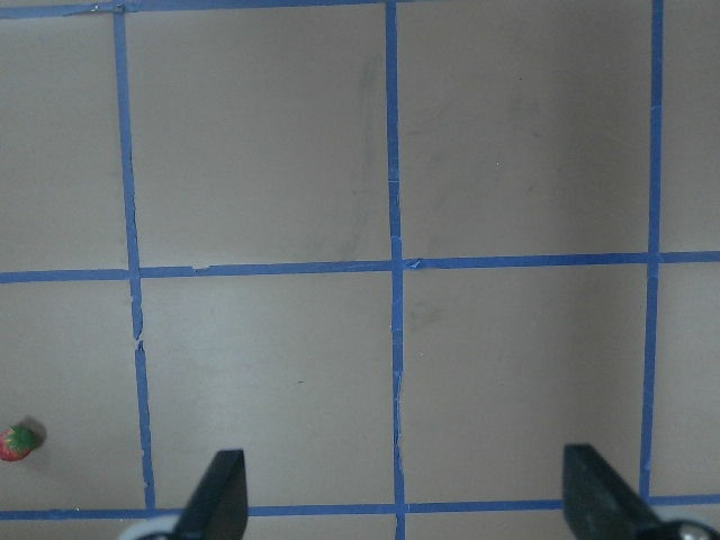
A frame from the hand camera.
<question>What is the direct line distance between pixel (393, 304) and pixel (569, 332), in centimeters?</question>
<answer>About 16.7 cm.</answer>
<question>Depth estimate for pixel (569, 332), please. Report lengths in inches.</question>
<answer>That's 19.2 in.</answer>
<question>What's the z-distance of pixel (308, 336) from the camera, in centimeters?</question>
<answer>Roughly 48.9 cm.</answer>
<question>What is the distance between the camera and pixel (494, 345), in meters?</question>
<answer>The depth is 0.490 m.</answer>
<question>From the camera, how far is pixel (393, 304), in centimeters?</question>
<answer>It's 48.5 cm away.</answer>
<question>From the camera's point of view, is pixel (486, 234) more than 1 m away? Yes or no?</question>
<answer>no</answer>
